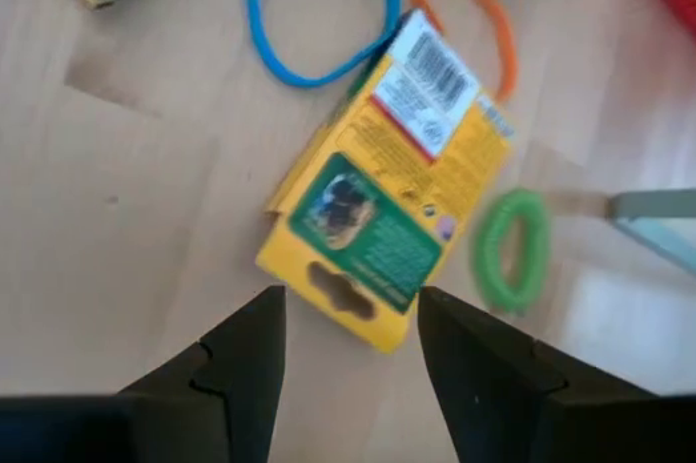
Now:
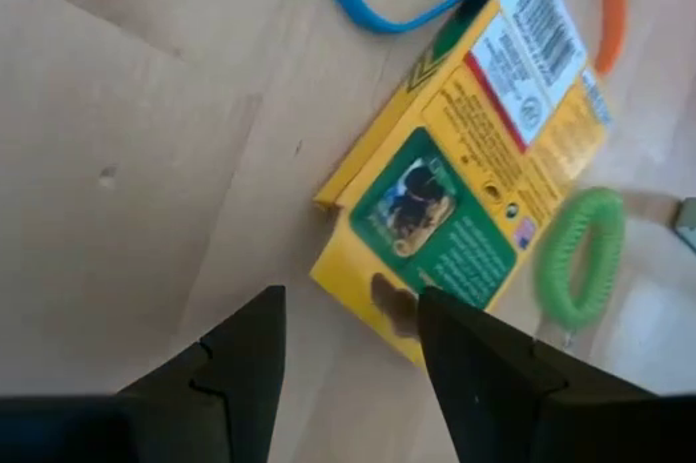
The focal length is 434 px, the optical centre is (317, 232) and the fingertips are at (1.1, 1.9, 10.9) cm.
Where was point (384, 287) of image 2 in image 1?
[321, 272]
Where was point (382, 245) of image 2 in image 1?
[317, 241]
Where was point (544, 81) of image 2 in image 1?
[442, 109]
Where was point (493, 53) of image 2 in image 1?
[392, 93]
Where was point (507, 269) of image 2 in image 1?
[434, 258]
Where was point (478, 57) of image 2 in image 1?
[380, 97]
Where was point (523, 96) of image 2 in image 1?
[424, 121]
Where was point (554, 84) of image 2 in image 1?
[451, 110]
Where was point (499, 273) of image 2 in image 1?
[426, 261]
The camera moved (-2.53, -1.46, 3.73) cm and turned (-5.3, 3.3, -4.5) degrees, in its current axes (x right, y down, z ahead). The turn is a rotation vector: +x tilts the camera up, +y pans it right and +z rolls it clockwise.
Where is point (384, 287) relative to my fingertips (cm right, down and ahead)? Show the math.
Same point in image 1: (321, 272)
Lens distortion: small
Corrected for the turn = (321, 272) rotated by (5.3, -3.3, 4.5) degrees = (294, 231)
Parallax in x = 294 - 384 = -90 px
Pixels from centre = 294 - 317 = -23 px
Depth = (focal length * move right - pixels from centre * move ahead) / parallax = (434 * (-2.53) - (-23) * 3.73) / (-90) = (-1098.02 - (-85.79)) / (-90) = -1012.23 / (-90) = 11.2 cm
Right of the camera = (x - centre x) * depth / focal length = (384 - 317) * 11.2 / 434 = 1.7 cm
Down from the camera = (y - centre y) * depth / focal length = (287 - 232) * 11.2 / 434 = 1.4 cm
Offset = (right, down, depth) - fingertips = (1.7, 1.4, 11.2) - (1.1, 1.9, 10.9) = (0.6, -0.5, 0.3) cm
If I closed now, would that point be between the fingertips? yes
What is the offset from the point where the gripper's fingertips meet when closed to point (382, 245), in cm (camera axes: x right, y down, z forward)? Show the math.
Same point in image 1: (317, 241)
Lens distortion: small
Corrected for the turn = (317, 241) rotated by (5.3, -3.3, 4.5) degrees = (293, 200)
Parallax in x = 293 - 382 = -89 px
Pixels from centre = 293 - 317 = -24 px
Depth = (focal length * move right - pixels from centre * move ahead) / parallax = (434 * (-2.53) - (-24) * 3.73) / (-89) = (-1098.02 - (-89.52)) / (-89) = -1008.5 / (-89) = 11.3 cm
Right of the camera = (x - centre x) * depth / focal length = (382 - 317) * 11.3 / 434 = 1.7 cm
Down from the camera = (y - centre y) * depth / focal length = (245 - 232) * 11.3 / 434 = 0.3 cm
Offset = (right, down, depth) - fingertips = (1.7, 0.3, 11.3) - (1.1, 1.9, 10.9) = (0.6, -1.6, 0.4) cm
If I closed now, would that point be between the fingertips? maybe
